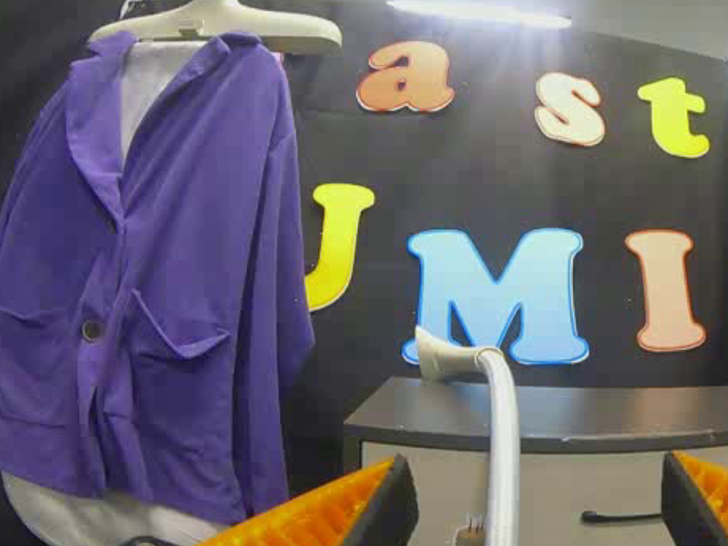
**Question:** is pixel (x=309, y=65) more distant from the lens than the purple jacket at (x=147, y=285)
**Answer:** Yes

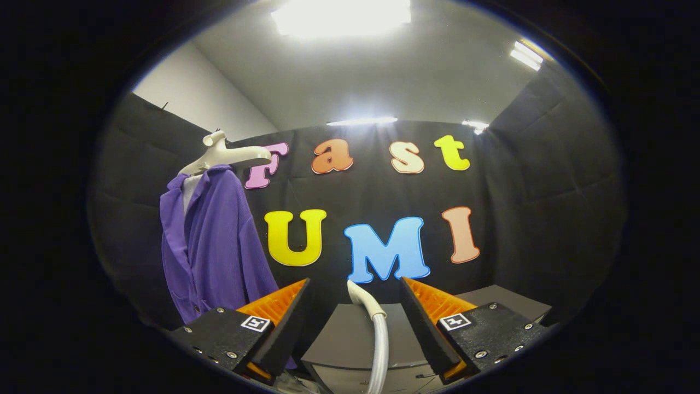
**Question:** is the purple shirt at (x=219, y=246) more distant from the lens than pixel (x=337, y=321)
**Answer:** No

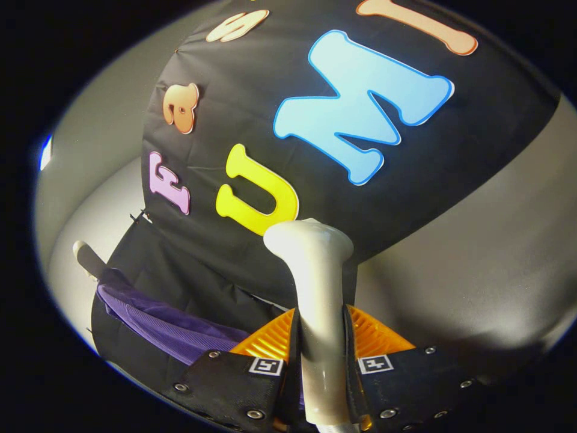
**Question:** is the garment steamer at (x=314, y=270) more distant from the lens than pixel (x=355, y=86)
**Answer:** No

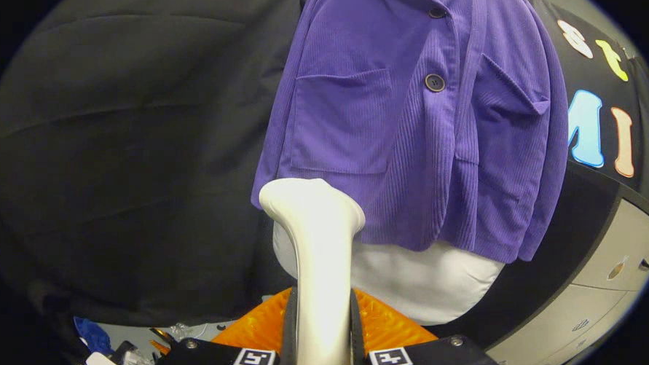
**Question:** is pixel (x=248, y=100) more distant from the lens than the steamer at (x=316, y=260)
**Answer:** Yes

